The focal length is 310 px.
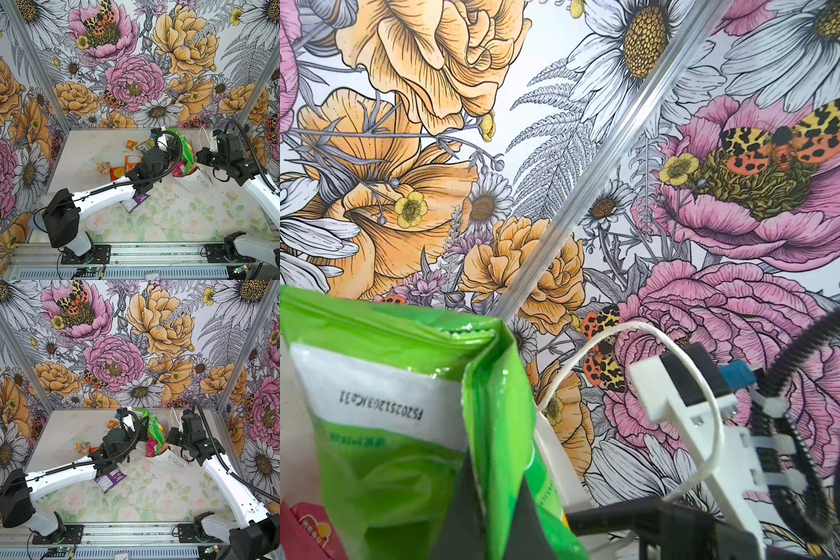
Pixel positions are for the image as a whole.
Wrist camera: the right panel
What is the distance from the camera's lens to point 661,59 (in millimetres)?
657

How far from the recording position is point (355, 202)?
42.5cm

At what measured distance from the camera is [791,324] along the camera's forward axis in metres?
0.53

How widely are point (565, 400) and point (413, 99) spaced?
602 millimetres

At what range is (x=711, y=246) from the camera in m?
0.60

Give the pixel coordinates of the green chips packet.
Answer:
[395, 437]

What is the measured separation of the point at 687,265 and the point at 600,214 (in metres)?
0.20

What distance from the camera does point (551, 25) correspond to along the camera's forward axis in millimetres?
480

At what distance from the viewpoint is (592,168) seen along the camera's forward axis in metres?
0.71

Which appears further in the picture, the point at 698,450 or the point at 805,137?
the point at 805,137

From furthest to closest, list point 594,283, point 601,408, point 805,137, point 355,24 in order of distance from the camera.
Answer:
point 594,283 → point 601,408 → point 805,137 → point 355,24

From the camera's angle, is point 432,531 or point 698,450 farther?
point 698,450

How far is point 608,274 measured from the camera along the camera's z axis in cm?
69.0

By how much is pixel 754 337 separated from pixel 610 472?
331 millimetres

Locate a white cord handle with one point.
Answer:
[719, 432]

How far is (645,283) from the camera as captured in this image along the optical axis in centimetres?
64.7

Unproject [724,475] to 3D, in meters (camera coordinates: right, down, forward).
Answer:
(0.079, 0.091, 0.182)

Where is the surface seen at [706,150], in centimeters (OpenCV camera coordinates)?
(25.0, -21.7, 62.2)

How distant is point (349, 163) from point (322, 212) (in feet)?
0.27
